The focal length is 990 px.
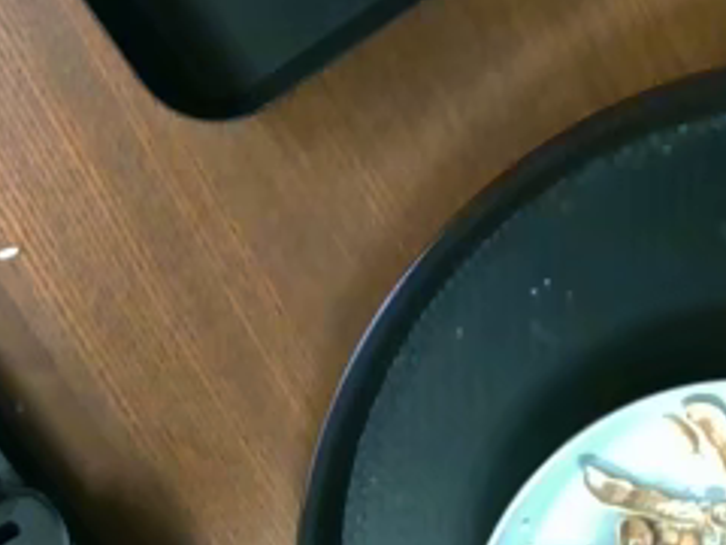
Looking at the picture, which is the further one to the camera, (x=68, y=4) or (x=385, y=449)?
(x=385, y=449)

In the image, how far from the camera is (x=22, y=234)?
0.338 m

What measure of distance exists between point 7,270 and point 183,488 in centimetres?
9.7

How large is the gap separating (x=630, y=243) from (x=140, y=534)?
0.669ft

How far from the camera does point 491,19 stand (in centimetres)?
33.3

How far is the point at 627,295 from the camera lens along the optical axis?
34.5cm

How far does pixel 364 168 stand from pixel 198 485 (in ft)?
0.419

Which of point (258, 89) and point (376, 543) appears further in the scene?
point (376, 543)

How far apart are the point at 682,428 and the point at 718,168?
0.094 meters

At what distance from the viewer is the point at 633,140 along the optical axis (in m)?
0.335

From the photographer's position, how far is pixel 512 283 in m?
0.343

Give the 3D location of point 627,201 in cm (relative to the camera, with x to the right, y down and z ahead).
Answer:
(9.3, -2.5, 33.9)

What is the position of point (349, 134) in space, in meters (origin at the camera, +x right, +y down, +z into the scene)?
(-0.004, -0.046, 0.337)

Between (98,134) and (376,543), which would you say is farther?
(376,543)

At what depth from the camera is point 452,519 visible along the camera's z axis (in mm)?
355

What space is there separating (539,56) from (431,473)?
0.151 metres

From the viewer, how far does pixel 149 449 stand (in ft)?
1.151

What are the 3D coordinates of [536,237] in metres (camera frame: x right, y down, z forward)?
(0.061, -0.012, 0.341)

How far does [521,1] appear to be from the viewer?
33.2 centimetres

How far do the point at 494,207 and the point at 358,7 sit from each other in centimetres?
8.0

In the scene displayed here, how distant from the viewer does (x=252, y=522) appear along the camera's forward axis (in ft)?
1.168
